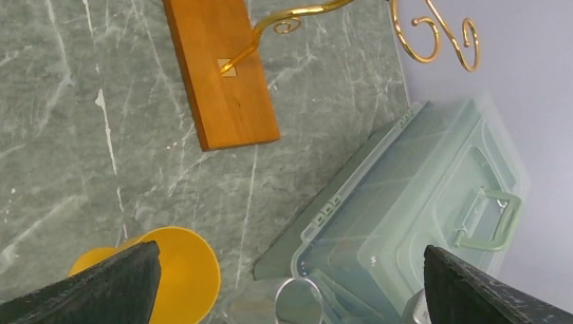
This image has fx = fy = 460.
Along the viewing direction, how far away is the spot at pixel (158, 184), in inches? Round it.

22 inches.

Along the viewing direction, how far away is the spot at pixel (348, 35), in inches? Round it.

34 inches.

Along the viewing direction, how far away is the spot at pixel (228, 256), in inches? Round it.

23 inches.

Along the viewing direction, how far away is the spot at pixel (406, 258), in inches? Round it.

18 inches.

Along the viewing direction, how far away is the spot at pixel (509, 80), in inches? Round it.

33 inches.

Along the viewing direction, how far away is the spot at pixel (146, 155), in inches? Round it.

22 inches.

